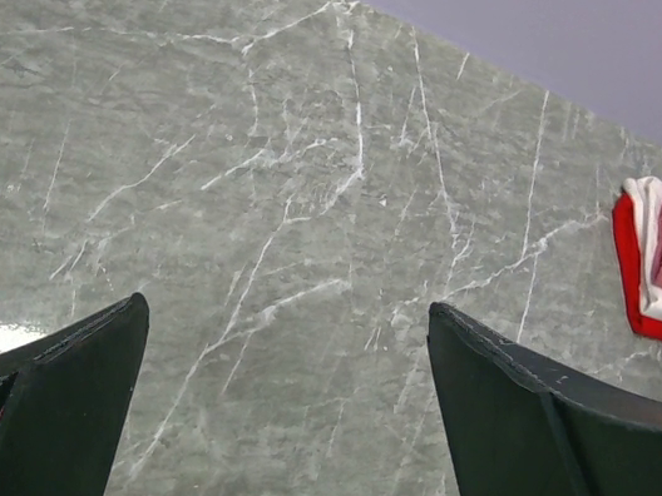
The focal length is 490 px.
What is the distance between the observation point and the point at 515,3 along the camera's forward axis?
635 mm

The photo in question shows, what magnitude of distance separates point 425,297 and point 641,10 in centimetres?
47.0

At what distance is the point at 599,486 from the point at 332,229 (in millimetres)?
436

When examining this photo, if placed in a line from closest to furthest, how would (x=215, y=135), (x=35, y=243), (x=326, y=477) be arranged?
(x=35, y=243) → (x=326, y=477) → (x=215, y=135)

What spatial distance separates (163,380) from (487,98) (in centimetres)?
55.7

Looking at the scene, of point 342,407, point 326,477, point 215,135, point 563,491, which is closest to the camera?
point 563,491

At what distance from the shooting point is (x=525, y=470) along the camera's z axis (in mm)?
85

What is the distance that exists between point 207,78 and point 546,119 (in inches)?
19.56

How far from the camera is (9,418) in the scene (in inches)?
3.10

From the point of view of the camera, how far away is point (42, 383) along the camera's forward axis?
89mm

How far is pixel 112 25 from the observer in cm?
46.7

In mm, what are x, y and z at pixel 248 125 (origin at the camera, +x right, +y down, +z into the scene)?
(-84, -124, 497)

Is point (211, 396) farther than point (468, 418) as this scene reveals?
Yes

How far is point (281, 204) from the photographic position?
48.0 centimetres

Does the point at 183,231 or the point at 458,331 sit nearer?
the point at 458,331

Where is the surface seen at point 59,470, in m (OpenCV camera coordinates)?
(-0.055, 0.045, 0.095)

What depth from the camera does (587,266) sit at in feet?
2.135

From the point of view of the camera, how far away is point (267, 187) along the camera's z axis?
48.0cm

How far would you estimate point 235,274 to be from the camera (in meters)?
0.433

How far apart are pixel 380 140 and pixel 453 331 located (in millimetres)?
465

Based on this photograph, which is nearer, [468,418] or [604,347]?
[468,418]

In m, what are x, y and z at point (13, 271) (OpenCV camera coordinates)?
(-0.240, 0.017, 0.355)

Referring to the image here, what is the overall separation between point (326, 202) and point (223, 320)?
0.544 feet
